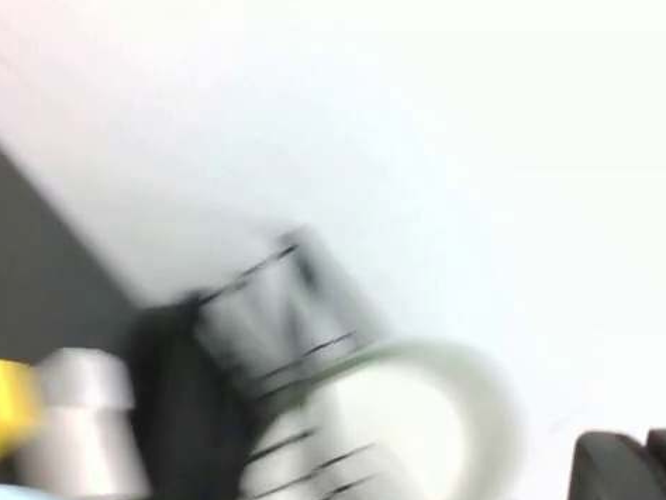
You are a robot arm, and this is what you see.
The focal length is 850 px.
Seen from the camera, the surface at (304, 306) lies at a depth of 30.0 inches.
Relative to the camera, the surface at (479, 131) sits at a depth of 28.0 inches.
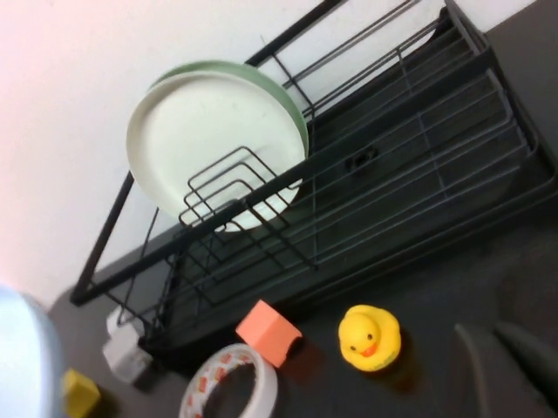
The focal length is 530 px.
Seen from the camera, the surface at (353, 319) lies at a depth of 15.7 inches.
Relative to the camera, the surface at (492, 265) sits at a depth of 15.6 inches.
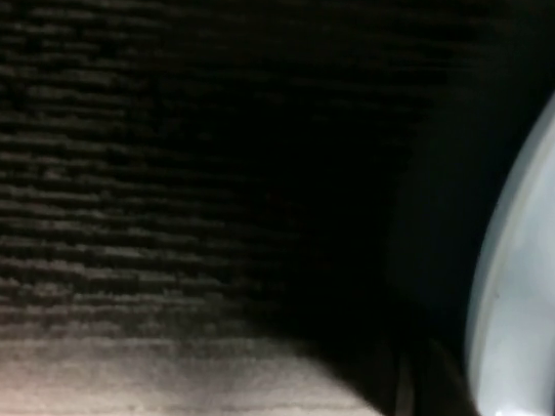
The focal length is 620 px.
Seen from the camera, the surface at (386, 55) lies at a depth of 4.1 inches.
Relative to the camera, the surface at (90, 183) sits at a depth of 4.0 inches.
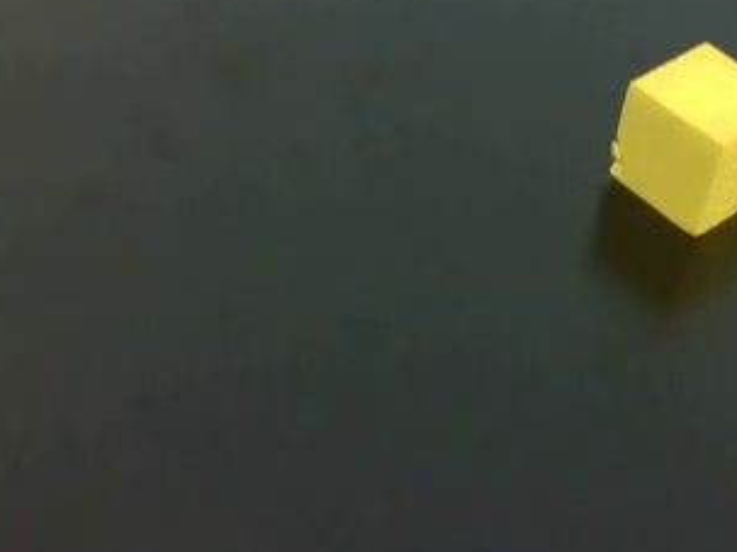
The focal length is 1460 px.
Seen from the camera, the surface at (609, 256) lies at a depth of 16.7 inches.
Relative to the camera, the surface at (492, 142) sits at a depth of 18.1 inches.
